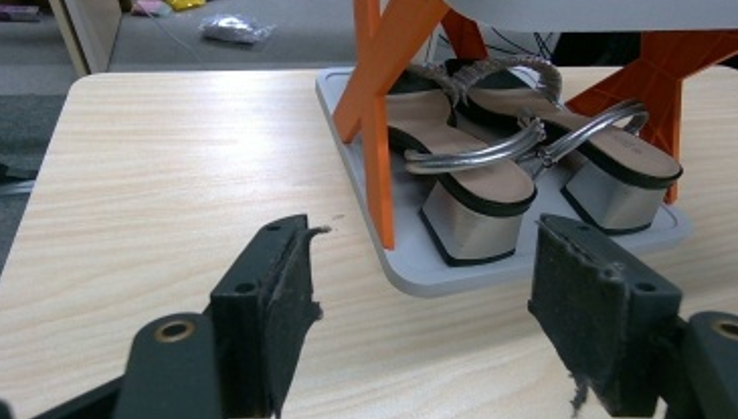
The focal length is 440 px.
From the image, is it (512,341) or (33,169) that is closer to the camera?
(512,341)

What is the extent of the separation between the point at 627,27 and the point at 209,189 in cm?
26.2

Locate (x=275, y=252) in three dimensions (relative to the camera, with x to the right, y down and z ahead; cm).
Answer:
(-1.8, 0.8, 8.5)

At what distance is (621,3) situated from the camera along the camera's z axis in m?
0.153

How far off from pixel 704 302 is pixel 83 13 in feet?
5.820

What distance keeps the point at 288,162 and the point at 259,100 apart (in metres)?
0.092

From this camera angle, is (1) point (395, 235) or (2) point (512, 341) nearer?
(2) point (512, 341)

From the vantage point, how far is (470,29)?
0.438m

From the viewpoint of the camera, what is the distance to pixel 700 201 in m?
0.361

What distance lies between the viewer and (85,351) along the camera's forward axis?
0.220 metres

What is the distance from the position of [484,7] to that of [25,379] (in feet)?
0.840

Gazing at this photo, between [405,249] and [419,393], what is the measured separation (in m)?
0.087

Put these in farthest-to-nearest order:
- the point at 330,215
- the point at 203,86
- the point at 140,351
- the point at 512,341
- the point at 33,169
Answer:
the point at 33,169, the point at 203,86, the point at 330,215, the point at 512,341, the point at 140,351

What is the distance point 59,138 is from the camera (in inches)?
13.04

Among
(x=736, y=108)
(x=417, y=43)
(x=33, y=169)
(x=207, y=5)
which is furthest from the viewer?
(x=207, y=5)

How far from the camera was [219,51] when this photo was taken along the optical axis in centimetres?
182.0

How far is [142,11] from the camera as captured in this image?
6.499 feet

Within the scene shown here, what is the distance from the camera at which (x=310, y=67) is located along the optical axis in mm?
1823

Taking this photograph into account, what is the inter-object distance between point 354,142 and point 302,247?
0.840 feet

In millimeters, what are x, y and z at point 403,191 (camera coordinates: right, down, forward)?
(25, -13, 313)

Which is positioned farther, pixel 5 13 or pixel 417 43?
pixel 5 13

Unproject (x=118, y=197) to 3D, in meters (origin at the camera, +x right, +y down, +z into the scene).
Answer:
(-0.165, -0.008, 0.295)

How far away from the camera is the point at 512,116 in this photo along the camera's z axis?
14.68 inches
